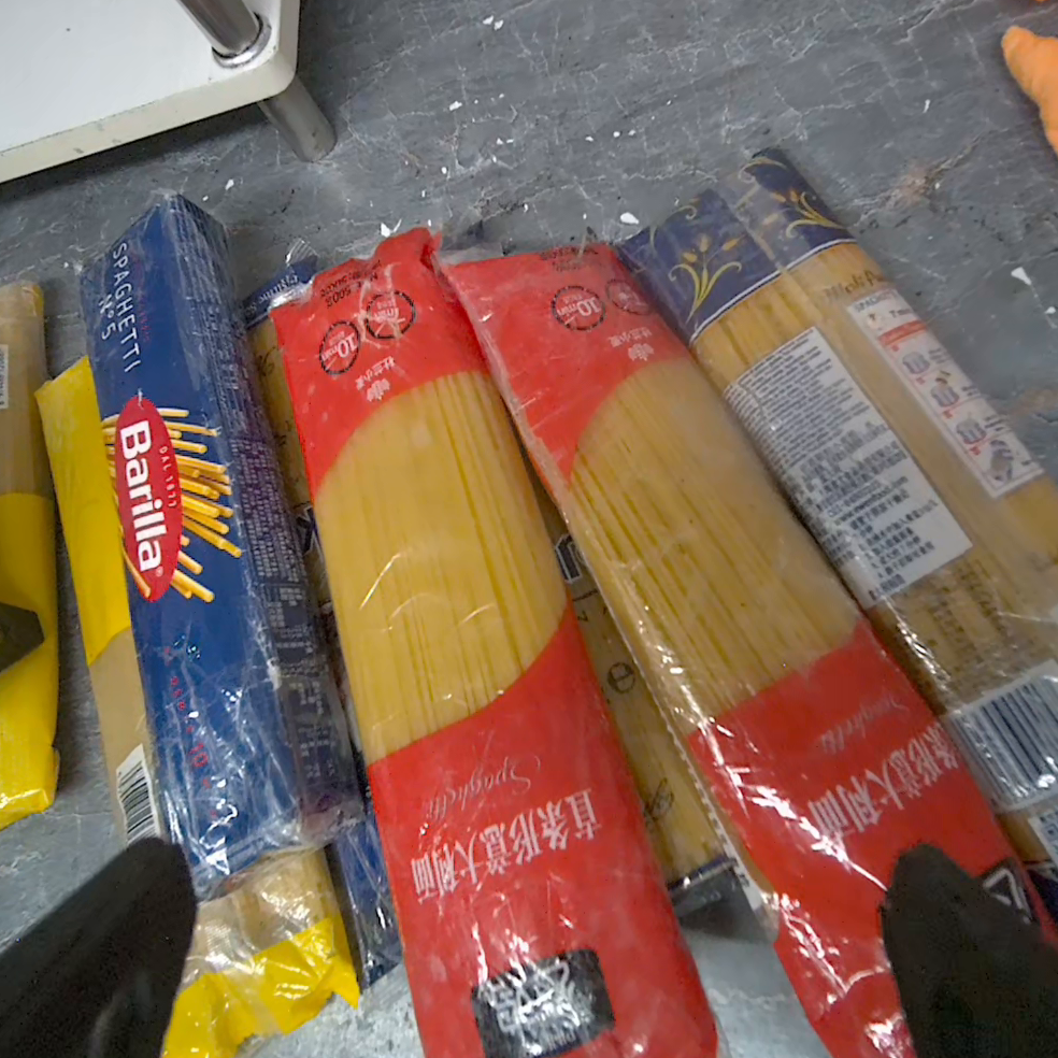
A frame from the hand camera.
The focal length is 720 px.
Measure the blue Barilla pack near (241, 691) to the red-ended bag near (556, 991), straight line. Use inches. 5.1 in
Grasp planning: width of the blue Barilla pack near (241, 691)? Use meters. 0.062 m
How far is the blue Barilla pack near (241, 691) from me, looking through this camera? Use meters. 0.241 m
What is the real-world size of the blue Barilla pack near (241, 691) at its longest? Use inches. 10.2 in
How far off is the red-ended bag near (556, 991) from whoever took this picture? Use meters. 0.193 m
